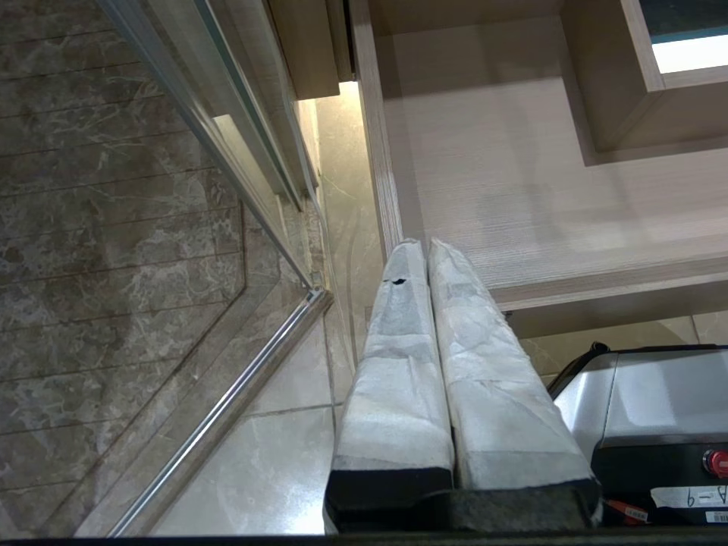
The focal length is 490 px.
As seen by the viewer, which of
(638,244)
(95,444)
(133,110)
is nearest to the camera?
(638,244)

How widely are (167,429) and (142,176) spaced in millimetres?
371

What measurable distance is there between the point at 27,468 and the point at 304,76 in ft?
1.991

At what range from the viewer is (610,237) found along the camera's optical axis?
48.9 centimetres

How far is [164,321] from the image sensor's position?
26.82 inches

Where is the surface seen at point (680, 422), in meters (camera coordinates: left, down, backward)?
(-0.293, 0.139, -0.442)

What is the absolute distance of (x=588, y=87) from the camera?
506 millimetres

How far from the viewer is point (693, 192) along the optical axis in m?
0.498

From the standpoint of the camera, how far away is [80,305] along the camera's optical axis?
0.691 meters

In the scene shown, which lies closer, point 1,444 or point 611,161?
point 611,161

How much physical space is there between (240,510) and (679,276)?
0.556m

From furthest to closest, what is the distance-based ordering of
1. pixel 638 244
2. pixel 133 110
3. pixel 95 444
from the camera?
pixel 133 110
pixel 95 444
pixel 638 244

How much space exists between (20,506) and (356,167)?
63.8 centimetres

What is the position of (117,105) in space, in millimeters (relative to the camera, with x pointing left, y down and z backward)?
(385, -263, -781)

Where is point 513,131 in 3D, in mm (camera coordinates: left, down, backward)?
(-158, -150, -517)

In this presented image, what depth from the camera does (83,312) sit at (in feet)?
2.260

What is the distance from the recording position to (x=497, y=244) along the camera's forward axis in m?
0.490

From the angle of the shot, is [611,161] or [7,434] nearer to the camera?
[611,161]

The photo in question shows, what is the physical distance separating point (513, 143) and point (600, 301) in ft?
0.699

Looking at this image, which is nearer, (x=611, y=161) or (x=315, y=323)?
(x=611, y=161)

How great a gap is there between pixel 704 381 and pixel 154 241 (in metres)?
0.694

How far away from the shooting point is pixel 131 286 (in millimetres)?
697

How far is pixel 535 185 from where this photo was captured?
19.84 inches
